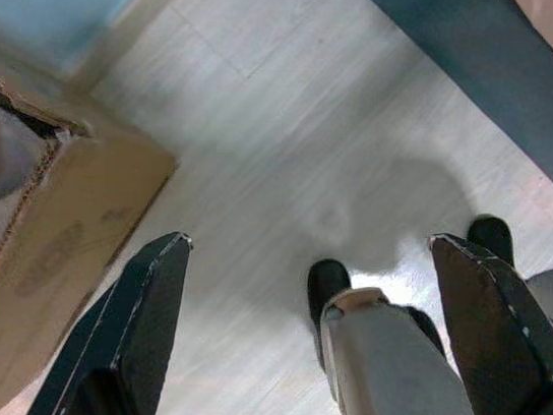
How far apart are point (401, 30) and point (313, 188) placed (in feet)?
0.956

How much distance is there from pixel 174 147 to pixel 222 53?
17.3 cm

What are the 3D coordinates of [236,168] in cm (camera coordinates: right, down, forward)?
(-6.5, -6.5, 67.7)

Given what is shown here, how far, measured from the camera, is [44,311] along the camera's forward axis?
46.7 centimetres

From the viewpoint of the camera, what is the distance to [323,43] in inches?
26.39

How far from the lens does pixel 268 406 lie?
67.1cm

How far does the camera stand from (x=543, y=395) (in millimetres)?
67

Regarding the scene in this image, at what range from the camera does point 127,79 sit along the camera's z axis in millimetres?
664

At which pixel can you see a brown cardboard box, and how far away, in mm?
(26,226), 309 mm

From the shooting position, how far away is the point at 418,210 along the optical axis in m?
0.670

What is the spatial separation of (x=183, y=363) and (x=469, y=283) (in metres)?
0.660

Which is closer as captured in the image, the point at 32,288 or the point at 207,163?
the point at 32,288

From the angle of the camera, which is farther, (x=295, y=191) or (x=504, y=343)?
(x=295, y=191)

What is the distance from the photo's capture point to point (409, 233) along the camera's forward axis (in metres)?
0.675

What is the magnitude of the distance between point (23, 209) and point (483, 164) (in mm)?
642

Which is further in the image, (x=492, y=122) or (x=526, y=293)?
(x=492, y=122)

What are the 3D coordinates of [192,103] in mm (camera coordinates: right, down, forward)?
(-136, -170, 674)

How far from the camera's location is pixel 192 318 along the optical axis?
0.676m
